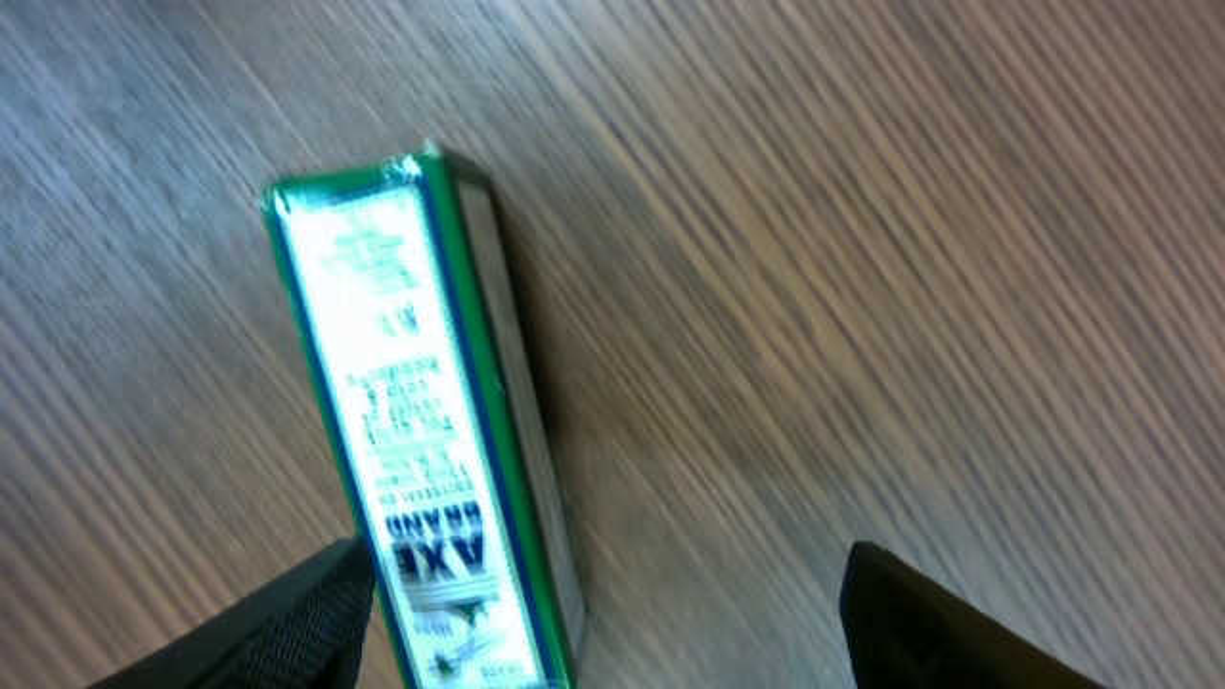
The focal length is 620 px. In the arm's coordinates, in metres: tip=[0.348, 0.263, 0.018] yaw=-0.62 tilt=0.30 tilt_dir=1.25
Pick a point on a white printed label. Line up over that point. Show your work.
White printed label: at (364, 255)
Going straight down, the gripper lands at: (620, 497)
Offset right in the image ≈ -0.037 m
Offset up in the image ≈ 0.048 m
Image right, in the arm's axes = (cos(yaw), sin(yaw)) = (cos(-0.62), sin(-0.62)) = (0.814, -0.581)
Image up, in the arm's axes = (-sin(yaw), cos(yaw)) = (0.581, 0.814)
Move = offset right * image right + offset up * image up = -0.037 * (0.814, -0.581) + 0.048 * (0.581, 0.814) = (-0.002, 0.061) m
New position = tip + move = (0.348, 0.263) + (-0.002, 0.061) = (0.346, 0.324) m
Length of the move = sqrt((-0.002)^2 + 0.061^2) = 0.061 m
Lined up already (within 0.02 m)? 0.061 >= 0.02, so no
